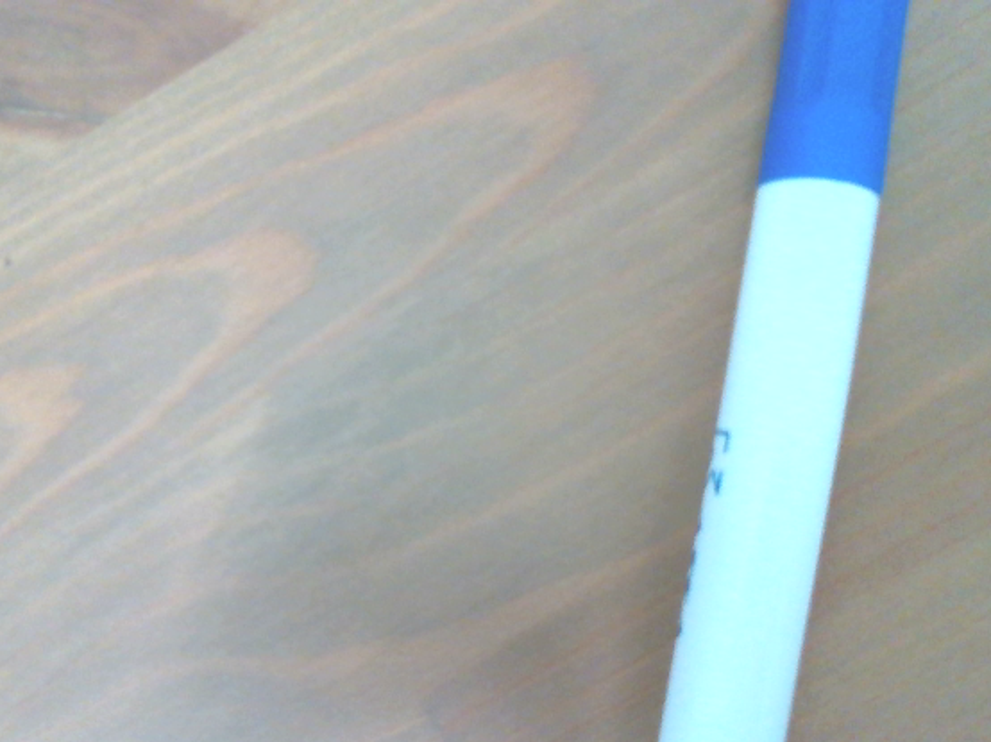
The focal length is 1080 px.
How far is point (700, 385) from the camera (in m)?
0.146
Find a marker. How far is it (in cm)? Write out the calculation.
Pixel: (829, 133)
Endpoints: (720, 419), (840, 441)
Span in the image = √((840 - 720)² + (441 - 419)²) = 122 px
Real span ≈ 1.4 cm
Distance = focal length × real span / span in the image = 1080 × 1.4 / 122 = 12.4 cm
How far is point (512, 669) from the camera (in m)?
0.148
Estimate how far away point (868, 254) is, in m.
0.133
